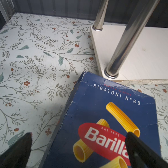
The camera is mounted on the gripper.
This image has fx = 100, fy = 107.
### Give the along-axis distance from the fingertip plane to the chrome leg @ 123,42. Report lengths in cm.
9cm

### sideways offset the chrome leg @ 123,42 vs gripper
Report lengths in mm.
66mm right

